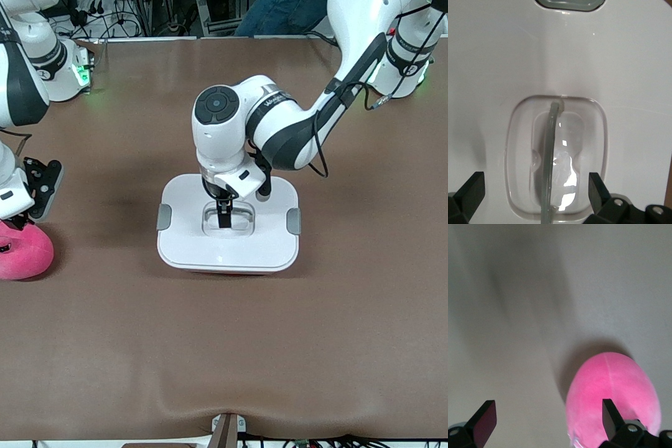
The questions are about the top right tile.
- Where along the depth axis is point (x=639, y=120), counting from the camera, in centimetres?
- ~17.8 centimetres
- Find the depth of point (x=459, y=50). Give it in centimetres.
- ~15.0 centimetres
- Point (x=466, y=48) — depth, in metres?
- ~0.151 metres
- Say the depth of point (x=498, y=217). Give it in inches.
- ~6.9 inches
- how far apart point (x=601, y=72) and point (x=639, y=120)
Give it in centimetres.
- ~5.9 centimetres
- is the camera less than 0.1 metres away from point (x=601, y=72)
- nope
